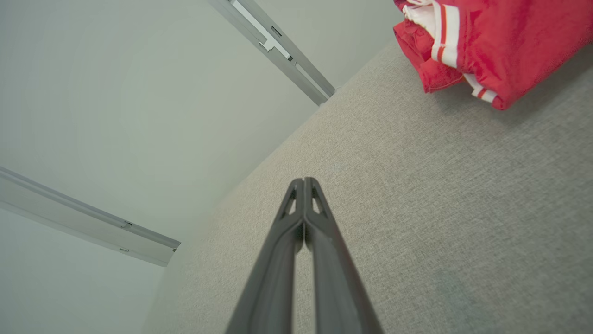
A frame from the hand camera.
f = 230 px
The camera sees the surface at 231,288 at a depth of 301 mm.
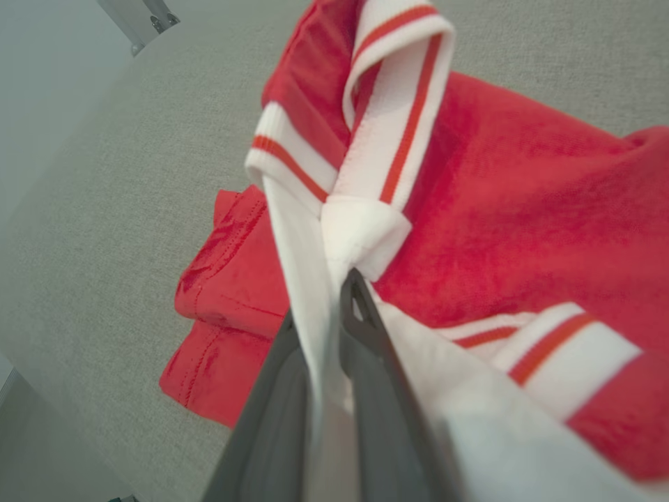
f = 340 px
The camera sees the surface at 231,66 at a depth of 334 mm.
